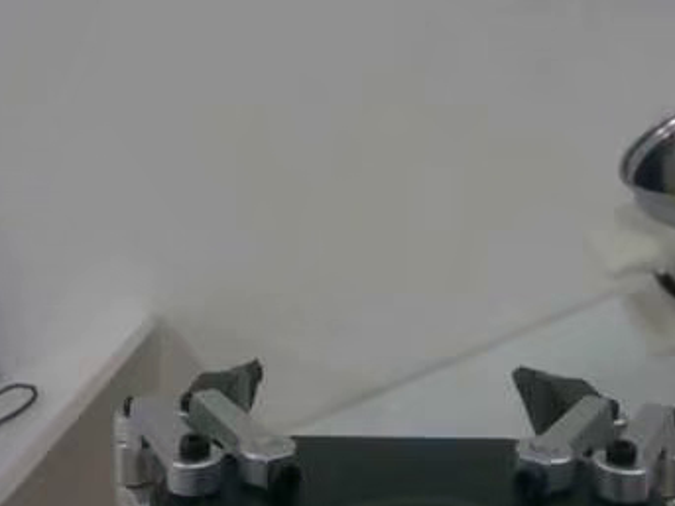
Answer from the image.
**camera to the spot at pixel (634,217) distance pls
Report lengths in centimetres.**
40.0 centimetres

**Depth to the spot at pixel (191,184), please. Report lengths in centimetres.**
74.7 centimetres

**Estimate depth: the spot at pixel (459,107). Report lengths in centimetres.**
69.7 centimetres

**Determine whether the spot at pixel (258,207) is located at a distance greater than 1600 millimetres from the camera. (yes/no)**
No

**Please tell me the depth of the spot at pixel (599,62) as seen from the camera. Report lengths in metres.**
0.673 metres

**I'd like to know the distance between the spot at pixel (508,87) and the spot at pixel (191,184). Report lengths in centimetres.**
37.0 centimetres

